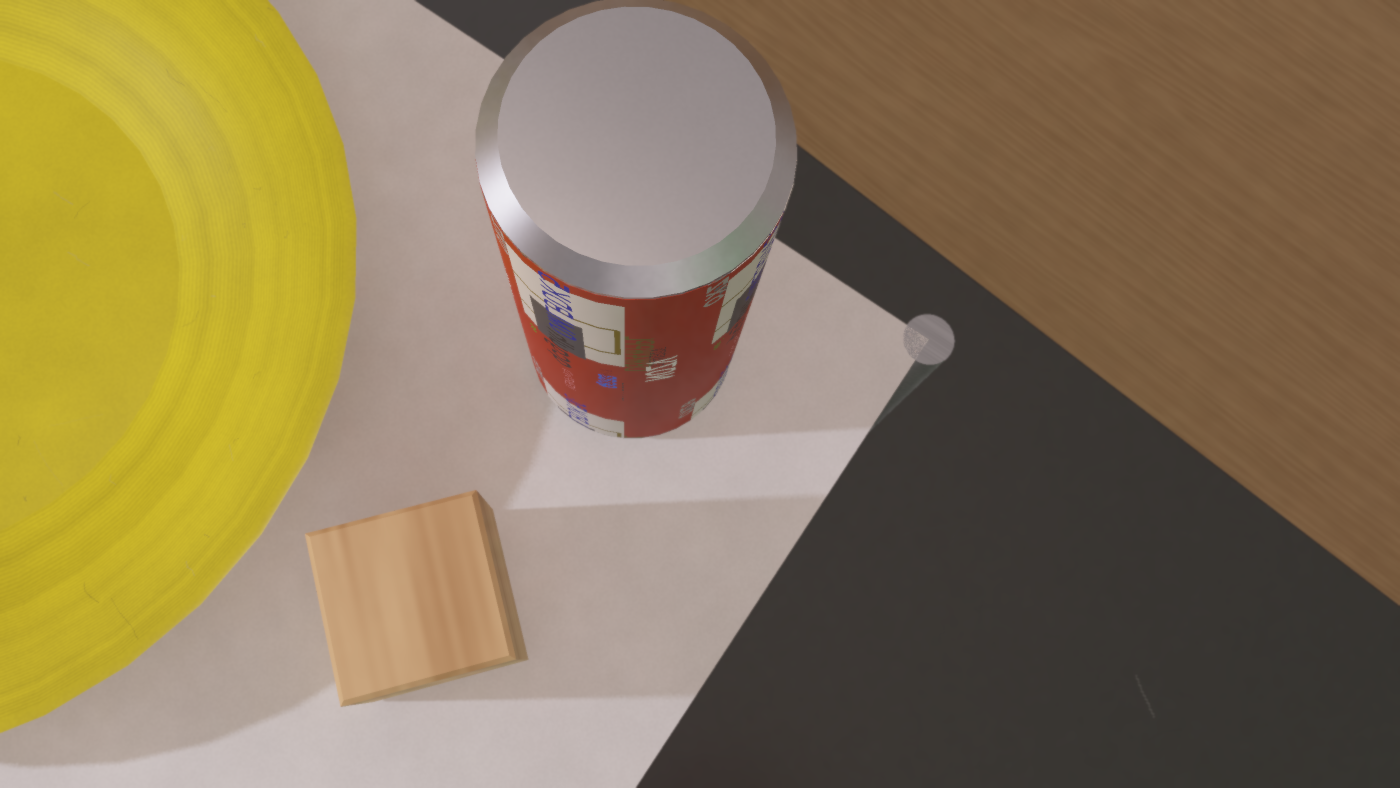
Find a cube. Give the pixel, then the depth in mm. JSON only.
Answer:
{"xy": [415, 598], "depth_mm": 273}

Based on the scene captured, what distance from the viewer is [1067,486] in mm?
547

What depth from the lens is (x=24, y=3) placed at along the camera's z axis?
0.330 meters

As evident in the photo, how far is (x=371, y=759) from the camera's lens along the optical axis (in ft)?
0.993

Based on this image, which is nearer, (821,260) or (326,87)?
(326,87)

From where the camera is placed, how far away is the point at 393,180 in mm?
335

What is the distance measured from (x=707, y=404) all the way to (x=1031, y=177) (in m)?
1.301

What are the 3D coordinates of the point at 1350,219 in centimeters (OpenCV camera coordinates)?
(81.3, -21.8, 153.9)

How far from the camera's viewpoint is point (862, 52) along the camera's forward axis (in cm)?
154.8

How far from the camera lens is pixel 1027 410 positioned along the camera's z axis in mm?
554

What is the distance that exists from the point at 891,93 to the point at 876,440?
1.080m

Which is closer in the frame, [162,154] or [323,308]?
[323,308]

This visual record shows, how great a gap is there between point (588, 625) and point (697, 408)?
0.062 meters

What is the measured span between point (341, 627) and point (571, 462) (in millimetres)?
76

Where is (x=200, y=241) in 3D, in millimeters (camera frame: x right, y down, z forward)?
(-131, -40, 322)

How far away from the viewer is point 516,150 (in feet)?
0.646

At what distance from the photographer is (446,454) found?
1.050 ft

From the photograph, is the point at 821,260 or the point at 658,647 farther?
the point at 821,260
